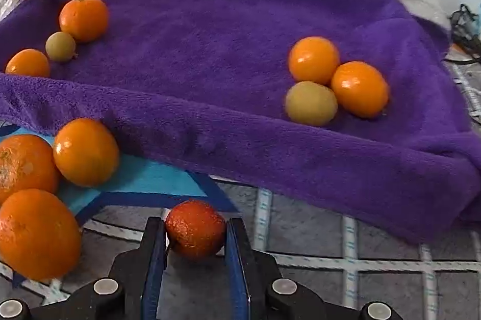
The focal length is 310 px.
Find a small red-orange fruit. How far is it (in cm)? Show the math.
Pixel: (195, 230)
Edge pixels: (188, 200), (204, 257)
Size in the image = √((204 - 188)² + (257 - 200)²) = 59 px
True size ≈ 2.3 cm
Depth = focal length × true size / size in the image = 310 × 2.3 / 59 = 12.1 cm
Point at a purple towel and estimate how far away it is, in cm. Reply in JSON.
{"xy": [189, 40], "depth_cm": 22.9}
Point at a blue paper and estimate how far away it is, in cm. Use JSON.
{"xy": [138, 178], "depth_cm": 15.6}
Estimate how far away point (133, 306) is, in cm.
7.1
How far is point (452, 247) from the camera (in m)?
0.114
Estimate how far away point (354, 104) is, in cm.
16.0
